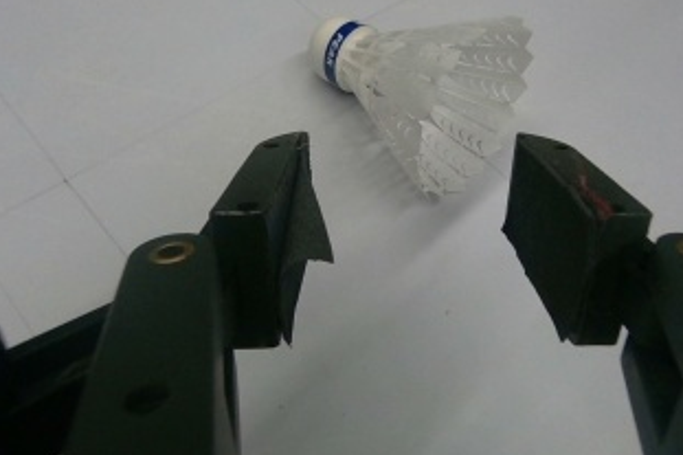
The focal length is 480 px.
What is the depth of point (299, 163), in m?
0.105
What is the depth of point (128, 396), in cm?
5.2
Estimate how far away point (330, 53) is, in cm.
17.5
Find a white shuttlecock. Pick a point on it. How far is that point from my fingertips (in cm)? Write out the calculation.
Where the fingertips would meet: pixel (408, 181), depth ≈ 10.8 cm
White shuttlecock: pixel (433, 78), depth ≈ 14.0 cm
Ahead = object depth − fingertip depth = 14.0 − 10.8 = 3.2 cm
Right of the fingertips ≈ 0.9 cm
Down from the fingertips ≈ -3.2 cm
Straight-line distance = √(ahead² + right² + down²) = √(3.2² + 0.9² + (-3.2)²) = 4.6 cm
